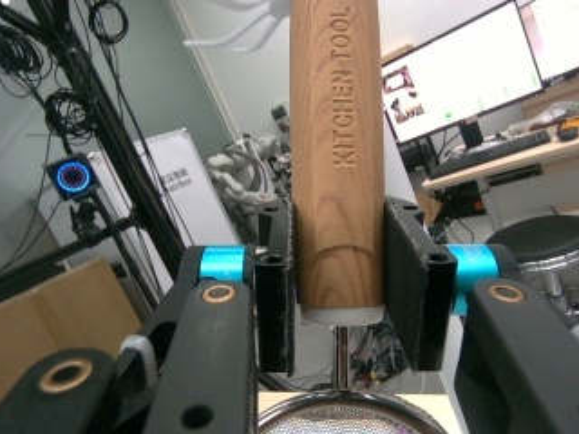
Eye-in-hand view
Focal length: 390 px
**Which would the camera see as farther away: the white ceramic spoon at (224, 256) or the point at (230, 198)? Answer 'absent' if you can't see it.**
absent

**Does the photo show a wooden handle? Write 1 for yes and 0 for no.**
1

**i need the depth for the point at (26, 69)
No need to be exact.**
1.3 m.

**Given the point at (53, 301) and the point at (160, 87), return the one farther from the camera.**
The point at (160, 87).

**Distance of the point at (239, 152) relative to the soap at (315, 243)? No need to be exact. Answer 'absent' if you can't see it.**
absent

